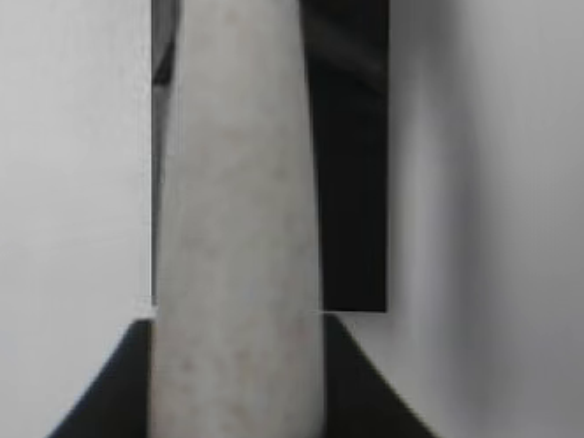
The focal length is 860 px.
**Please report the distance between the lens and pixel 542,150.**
Close to 27.9 centimetres.

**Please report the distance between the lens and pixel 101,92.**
Close to 28.1 centimetres.

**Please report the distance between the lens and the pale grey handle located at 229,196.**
Close to 9.1 centimetres.

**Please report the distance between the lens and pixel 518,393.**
Close to 28.8 centimetres.

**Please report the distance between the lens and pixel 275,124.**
Close to 9.6 centimetres.

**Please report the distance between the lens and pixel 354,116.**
Close to 27.3 centimetres.

